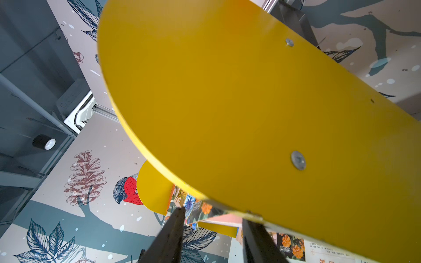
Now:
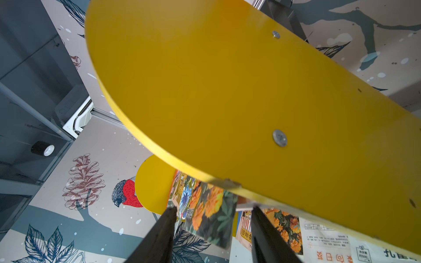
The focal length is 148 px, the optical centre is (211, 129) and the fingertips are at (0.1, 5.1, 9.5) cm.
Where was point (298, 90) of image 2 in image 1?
[312, 105]
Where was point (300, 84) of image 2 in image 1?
[313, 97]
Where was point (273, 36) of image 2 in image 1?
[287, 44]
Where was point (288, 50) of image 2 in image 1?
[301, 60]
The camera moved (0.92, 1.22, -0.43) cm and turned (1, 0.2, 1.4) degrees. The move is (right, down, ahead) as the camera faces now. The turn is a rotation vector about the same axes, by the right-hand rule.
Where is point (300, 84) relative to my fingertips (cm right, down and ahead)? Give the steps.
Same point in image 1: (313, 97)
Lens distortion: small
With the camera's turn undone = (313, 97) rotated by (-1, -0.2, -1.4) degrees = (311, 97)
Parallax in y = 97 - 84 = 13 px
Pixels from centre = 97 - 129 = -32 px
Depth = (focal length * move down - pixels from centre * move ahead) / parallax = (148 * 1.22 - (-32) * (-0.43)) / 13 = (180.56 - 13.76) / 13 = 166.8 / 13 = 12.8 cm
Right of the camera ≈ 7.7 cm
Down from the camera ≈ -3.7 cm
Offset = (right, down, depth) - fingertips = (7.7, -3.7, 12.8) - (0.1, 5.1, 9.5) = (7.6, -8.8, 3.3) cm
Between the fingers? no
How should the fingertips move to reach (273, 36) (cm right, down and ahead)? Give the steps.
Same point in image 1: (287, 44)
Lens distortion: small
With the camera's turn undone = (287, 44) rotated by (-1, -0.2, -1.4) degrees = (284, 46)
Parallax in x = 284 - 273 = 11 px
Pixels from centre = 284 - 211 = 73 px
Depth = (focal length * move right - pixels from centre * move ahead) / parallax = (148 * 0.92 - 73 * (-0.43)) / 11 = (136.16 - (-31.39)) / 11 = 167.55 / 11 = 15.2 cm
Right of the camera ≈ 6.5 cm
Down from the camera ≈ -8.9 cm
Offset = (right, down, depth) - fingertips = (6.5, -8.9, 15.2) - (0.1, 5.1, 9.5) = (6.4, -14.0, 5.7) cm
Between the fingers? no
